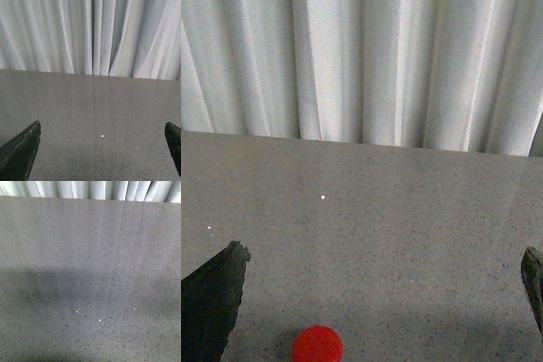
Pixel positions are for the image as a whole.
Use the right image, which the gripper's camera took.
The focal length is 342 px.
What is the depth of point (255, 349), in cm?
32.9
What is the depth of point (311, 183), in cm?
58.9
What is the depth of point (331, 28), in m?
0.595
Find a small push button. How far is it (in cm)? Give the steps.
Position in the image: (317, 350)
Edge pixels: (291, 354), (342, 354)
Span in pixels = 342 − 291 = 51 px
Real span ≈ 3.7 cm
Distance = focal length × real span / span in pixels = 342 × 3.7 / 51 = 24.8 cm
